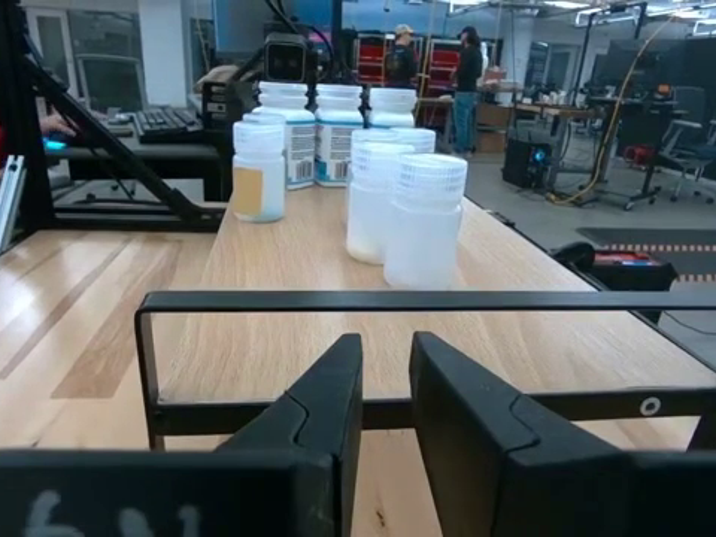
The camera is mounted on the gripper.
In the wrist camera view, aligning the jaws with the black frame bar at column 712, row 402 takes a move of 12.2 cm right and 4.9 cm down.
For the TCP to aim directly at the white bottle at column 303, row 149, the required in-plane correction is 4.8 cm left and 0.9 cm up.
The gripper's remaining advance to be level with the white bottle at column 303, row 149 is 32.4 cm.
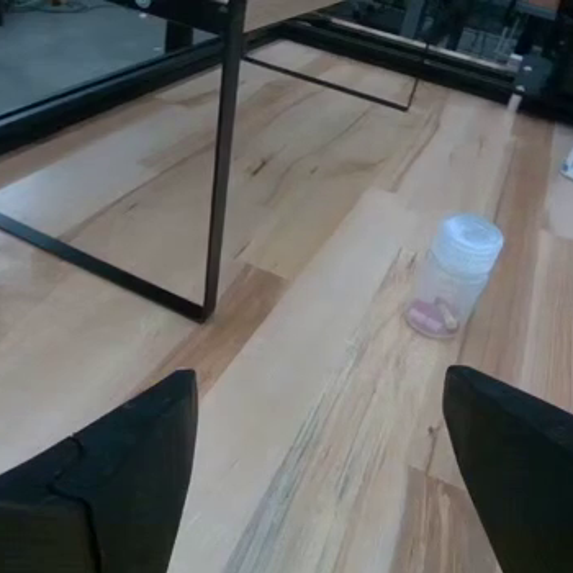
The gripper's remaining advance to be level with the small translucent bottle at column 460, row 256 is 15.6 cm.
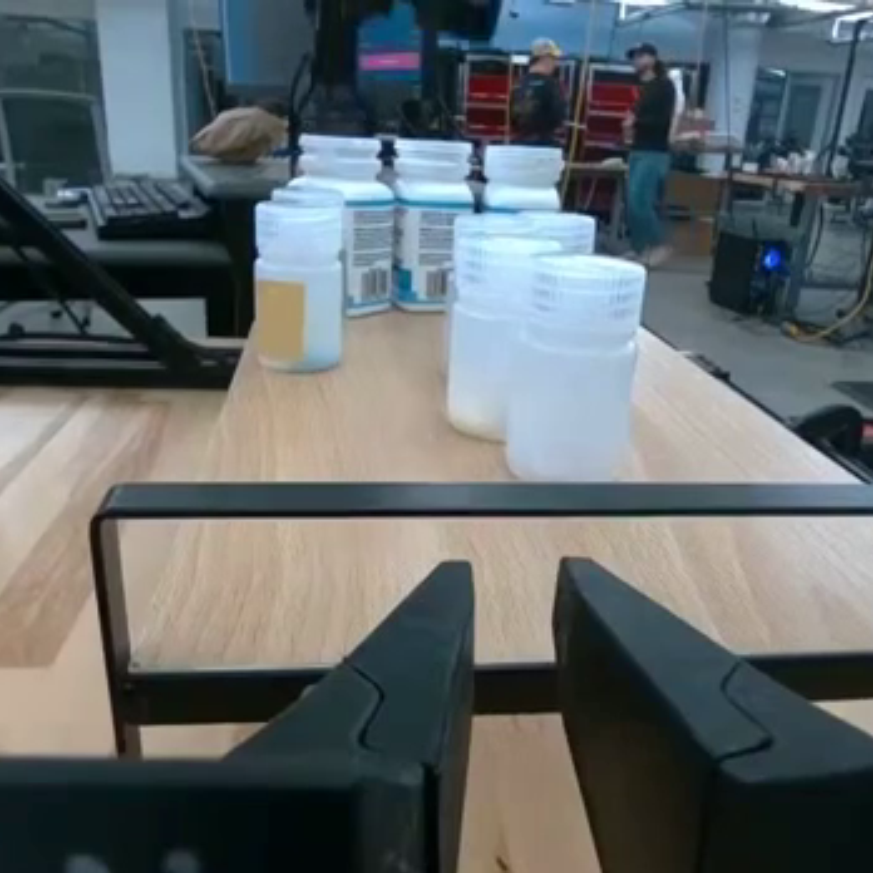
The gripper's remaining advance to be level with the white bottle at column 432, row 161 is 34.1 cm.
